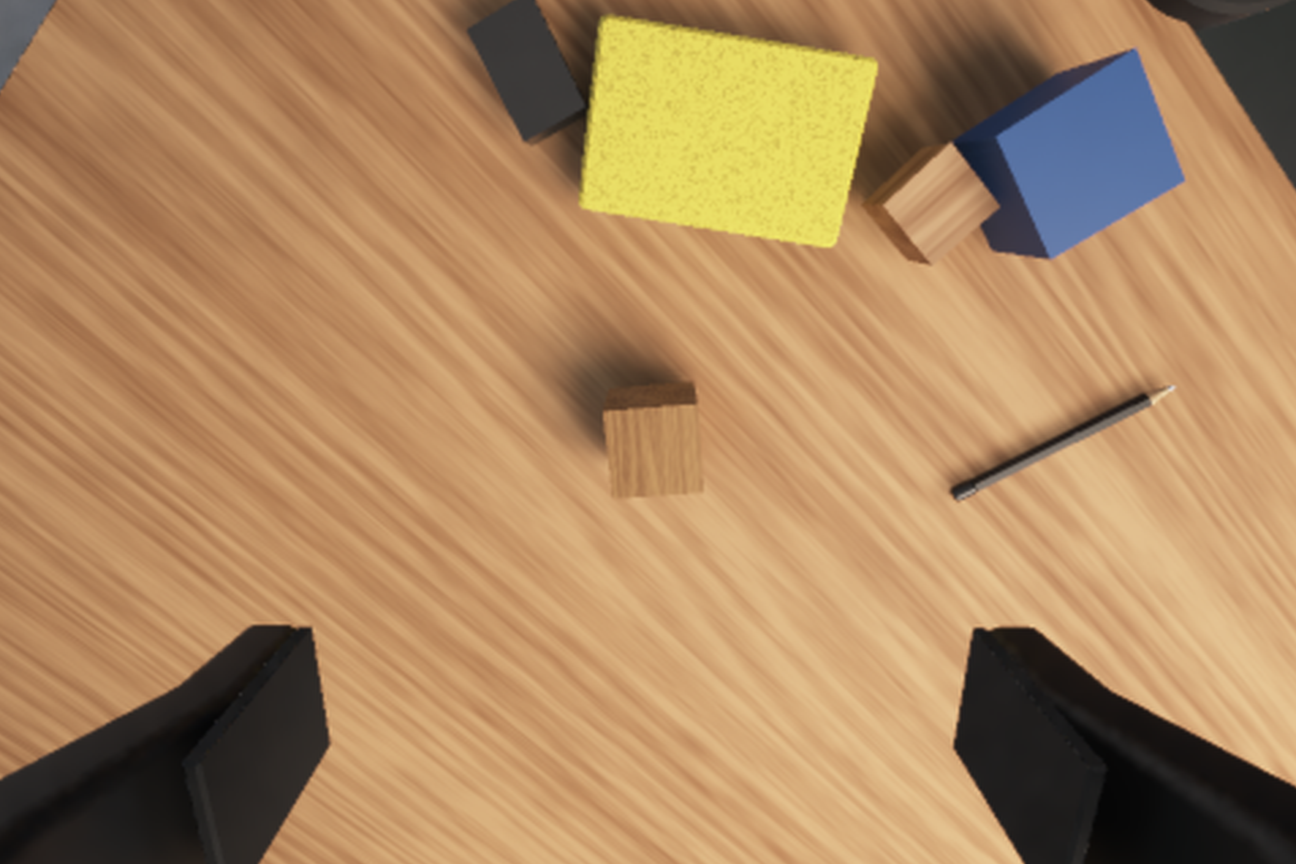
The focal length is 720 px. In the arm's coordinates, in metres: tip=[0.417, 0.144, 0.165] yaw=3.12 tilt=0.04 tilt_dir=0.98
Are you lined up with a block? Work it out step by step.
Block: pixel (653, 441)
Where the gripper would land: (650, 357)
Offset right in the picture ≈ 0.002 m
Offset up in the picture ≈ -0.030 m
Picture right, in the arm's axes = (cos(yaw), sin(yaw)) = (cos(3.12), sin(3.12)) = (-1.000, 0.022)
Picture up, in the arm's axes = (-sin(yaw), cos(yaw)) = (-0.022, -1.000)
Move = offset right * picture right + offset up * picture up = 0.002 * (-1.000, 0.022) + (-0.030) * (-0.022, -1.000) = (-0.001, 0.030) m
New position = tip + move = (0.417, 0.144) + (-0.001, 0.030) = (0.416, 0.174) m
Distance to move = sqrt((-0.001)^2 + 0.030^2) = 0.030 m
Lined up (within 0.02 m)? 0.030 >= 0.02, so no
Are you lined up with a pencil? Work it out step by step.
Pencil: pixel (1058, 444)
Where the gripper would land: (650, 357)
Offset right in the picture ≈ 0.204 m
Offset up in the picture ≈ -0.041 m
Picture right, in the arm's axes = (cos(yaw), sin(yaw)) = (cos(3.12), sin(3.12)) = (-1.000, 0.022)
Picture up, in the arm's axes = (-sin(yaw), cos(yaw)) = (-0.022, -1.000)
Move = offset right * picture right + offset up * picture up = 0.204 * (-1.000, 0.022) + (-0.041) * (-0.022, -1.000) = (-0.203, 0.045) m
New position = tip + move = (0.417, 0.144) + (-0.203, 0.045) = (0.214, 0.189) m
Distance to move = sqrt((-0.203)^2 + 0.045^2) = 0.208 m
Lined up (within 0.02 m)? 0.208 >= 0.02, so no
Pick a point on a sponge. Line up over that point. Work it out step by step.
Sponge: pixel (724, 131)
Where the gripper would land: (650, 357)
Offset right in the picture ≈ 0.029 m
Offset up in the picture ≈ 0.100 m
Picture right, in the arm's axes = (cos(yaw), sin(yaw)) = (cos(3.12), sin(3.12)) = (-1.000, 0.022)
Picture up, in the arm's axes = (-sin(yaw), cos(yaw)) = (-0.022, -1.000)
Move = offset right * picture right + offset up * picture up = 0.029 * (-1.000, 0.022) + 0.100 * (-0.022, -1.000) = (-0.031, -0.099) m
New position = tip + move = (0.417, 0.144) + (-0.031, -0.099) = (0.386, 0.045) m
Distance to move = sqrt((-0.031)^2 + (-0.099)^2) = 0.104 m
Lined up before the move (within 0.02 m)? 0.104 >= 0.02, so no
